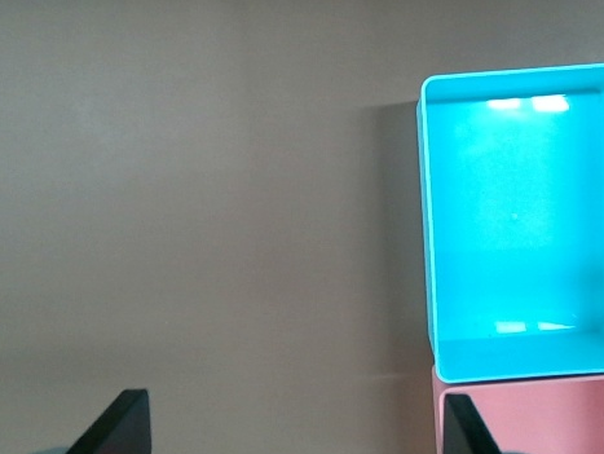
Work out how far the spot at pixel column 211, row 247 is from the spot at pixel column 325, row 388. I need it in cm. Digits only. 22.6
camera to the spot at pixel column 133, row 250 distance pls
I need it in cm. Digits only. 63.0
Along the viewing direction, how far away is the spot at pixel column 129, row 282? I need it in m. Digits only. 0.634
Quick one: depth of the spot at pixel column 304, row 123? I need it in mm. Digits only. 598
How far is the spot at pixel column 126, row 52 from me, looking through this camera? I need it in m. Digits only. 0.606
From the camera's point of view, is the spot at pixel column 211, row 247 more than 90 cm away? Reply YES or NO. NO
